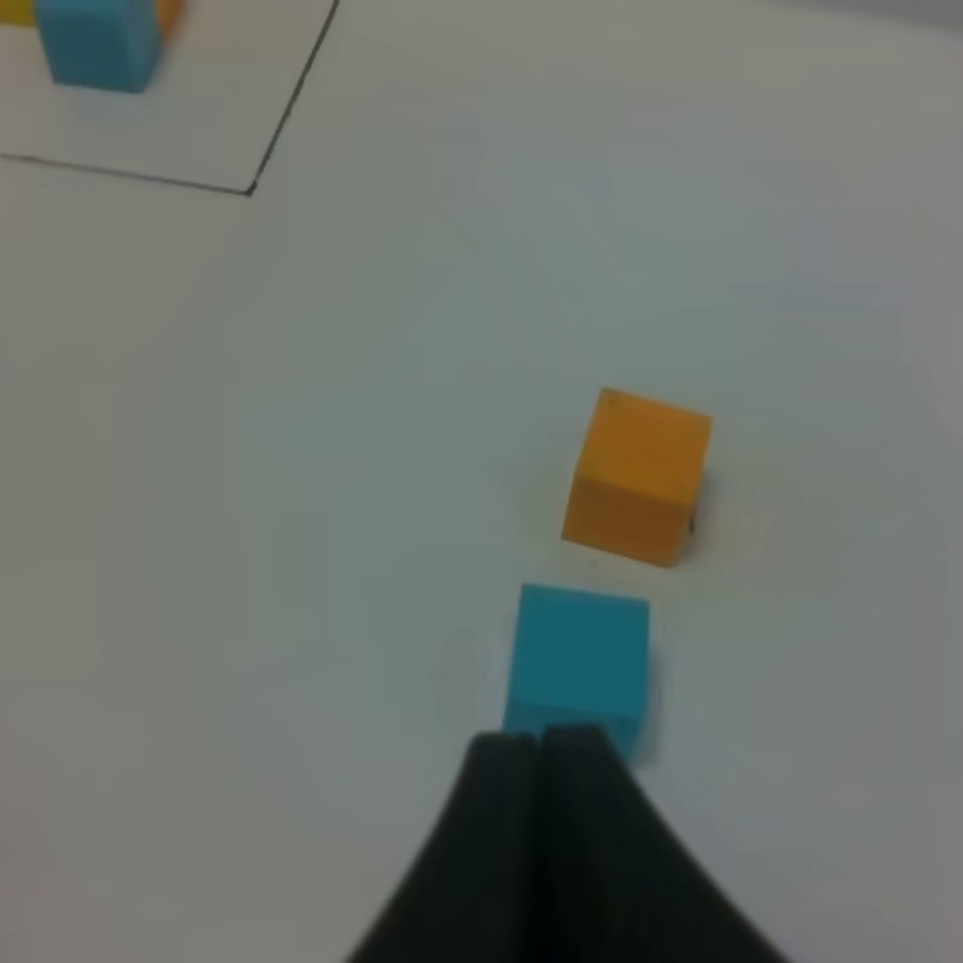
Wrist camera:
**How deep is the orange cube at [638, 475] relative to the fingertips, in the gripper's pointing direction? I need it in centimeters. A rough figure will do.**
Roughly 27 cm.

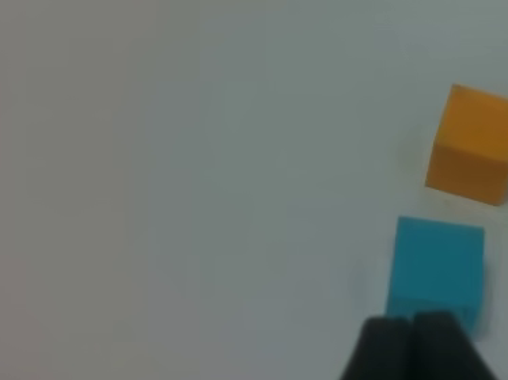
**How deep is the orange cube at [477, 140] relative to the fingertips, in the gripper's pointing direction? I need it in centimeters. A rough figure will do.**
Roughly 27 cm.

